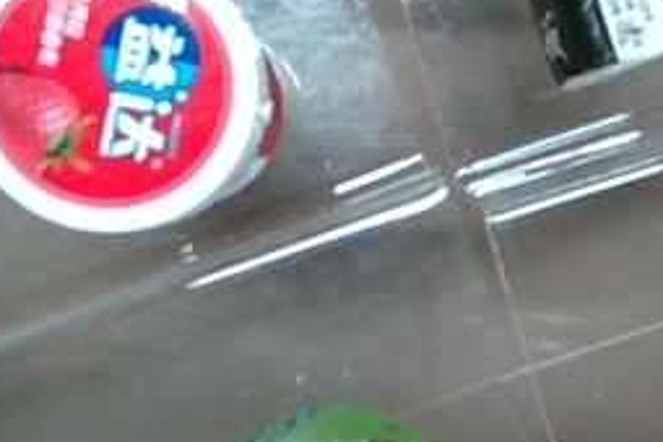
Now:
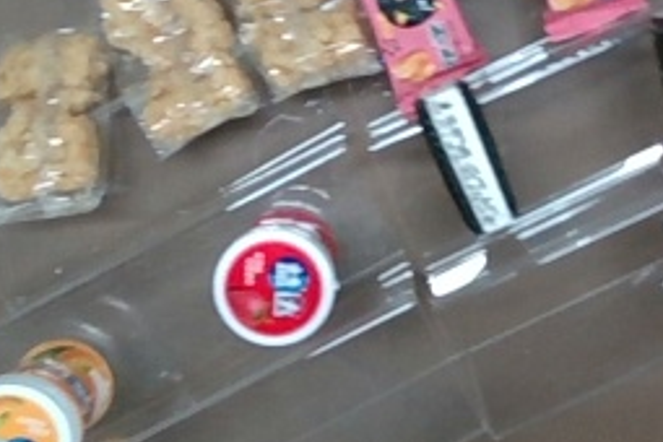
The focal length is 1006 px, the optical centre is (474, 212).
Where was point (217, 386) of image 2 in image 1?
[32, 388]
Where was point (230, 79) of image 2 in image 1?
out of view
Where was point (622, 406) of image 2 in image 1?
out of view
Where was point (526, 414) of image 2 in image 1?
out of view
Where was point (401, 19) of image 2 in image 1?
out of view
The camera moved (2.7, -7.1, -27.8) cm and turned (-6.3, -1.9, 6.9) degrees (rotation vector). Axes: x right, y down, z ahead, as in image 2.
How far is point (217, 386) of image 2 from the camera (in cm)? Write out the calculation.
Same point in image 1: (32, 388)
Lens distortion: small
With the camera's turn undone = (32, 388) rotated by (6.3, 1.9, -6.9) degrees = (95, 322)
Parallax in x = 95 − 217 = -122 px
Pixels from centre = 95 − 474 = -379 px
Depth = (focal length × move right − pixels from centre × move ahead) ÷ parallax = (1006 × 2.7 − (-379) × (-27.8)) ÷ (-122) = (2716.2 − 10536.2) ÷ (-122) = -7820 ÷ (-122) = 64.1 cm
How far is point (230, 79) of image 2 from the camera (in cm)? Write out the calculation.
Same point in image 1: out of view, so can't triangulate
Estimated depth ≈ 56.1 cm
